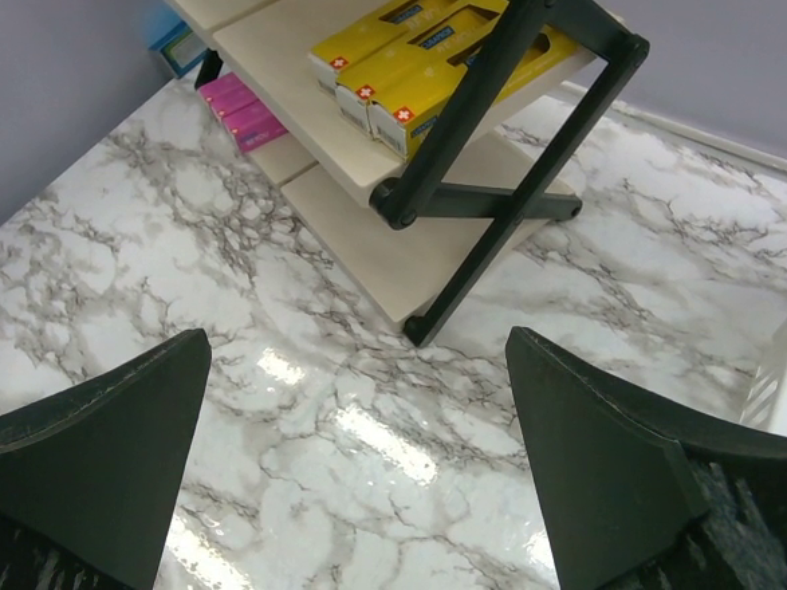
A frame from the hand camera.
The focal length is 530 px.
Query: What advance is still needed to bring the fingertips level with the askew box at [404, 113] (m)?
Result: 0.194 m
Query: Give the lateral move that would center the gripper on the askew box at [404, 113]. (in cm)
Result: Right by 2.4 cm
